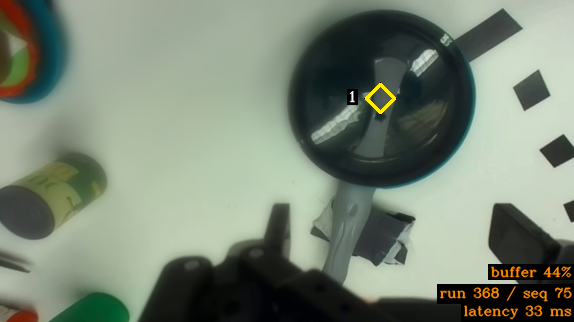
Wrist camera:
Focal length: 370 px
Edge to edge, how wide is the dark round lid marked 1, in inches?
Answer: 4.4
